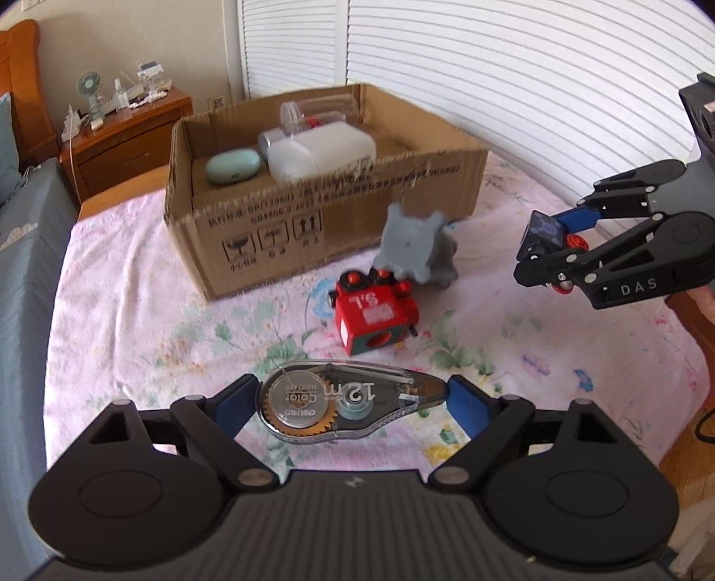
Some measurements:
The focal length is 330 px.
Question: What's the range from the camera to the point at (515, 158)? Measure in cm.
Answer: roughly 49.8 cm

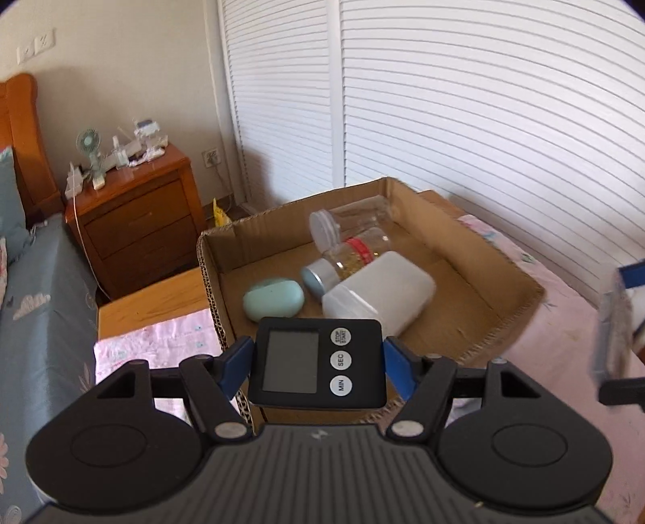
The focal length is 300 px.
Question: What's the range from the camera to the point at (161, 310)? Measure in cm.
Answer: roughly 32.0 cm

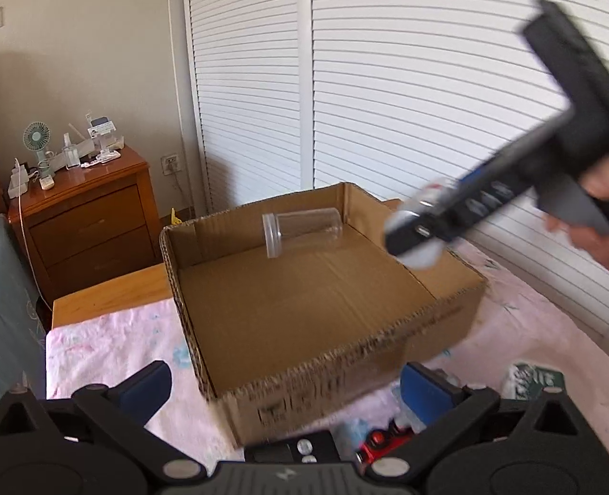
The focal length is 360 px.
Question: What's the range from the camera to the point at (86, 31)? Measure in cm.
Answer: roughly 96.1 cm

